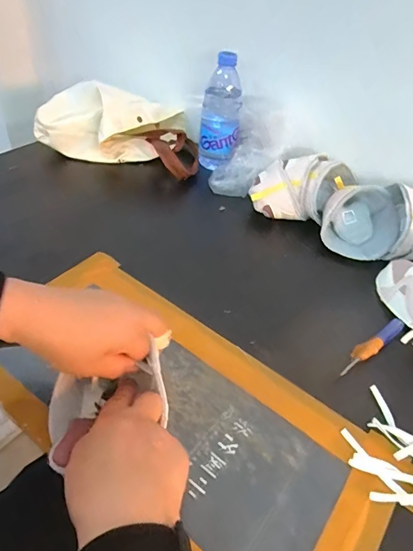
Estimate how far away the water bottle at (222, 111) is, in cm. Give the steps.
Opposite edges: (226, 50), (213, 170)
Physical size parallel to the image plane ≈ 21.6 cm
Size in the image = √((226 - 213)² + (170 - 50)²) = 121 px
Focal length ≈ 410 px
Distance = focal length × physical size / size in the image = 410 × 21.6 / 121 = 73.2 cm
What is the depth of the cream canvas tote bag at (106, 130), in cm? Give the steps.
Opposite edges: (34, 116), (197, 148)
Physical size parallel to the image plane ≈ 31.4 cm
Size in the image = √((197 - 34)² + (148 - 116)²) = 166 px
Distance = focal length × physical size / size in the image = 410 × 31.4 / 166 = 77.6 cm
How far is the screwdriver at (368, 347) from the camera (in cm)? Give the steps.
Opposite edges: (340, 373), (404, 326)
Physical size parallel to the image plane ≈ 9.4 cm
Size in the image = √((404 - 340)² + (373 - 326)²) = 79 px
Distance = focal length × physical size / size in the image = 410 × 9.4 / 79 = 48.8 cm
